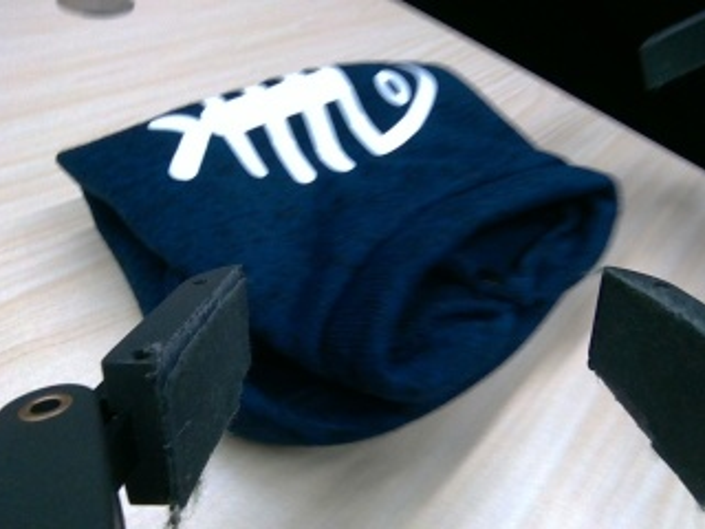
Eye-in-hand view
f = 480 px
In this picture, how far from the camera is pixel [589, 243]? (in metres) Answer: Approximately 0.200 m.
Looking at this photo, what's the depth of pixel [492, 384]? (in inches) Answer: Approximately 7.6 in.
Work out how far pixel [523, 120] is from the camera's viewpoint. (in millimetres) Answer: Approximately 347 mm.
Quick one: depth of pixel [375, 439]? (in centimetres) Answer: Approximately 17.1 cm.
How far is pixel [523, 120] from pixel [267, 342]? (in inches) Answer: Approximately 11.1 in.
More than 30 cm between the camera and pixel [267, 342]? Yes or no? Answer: No.
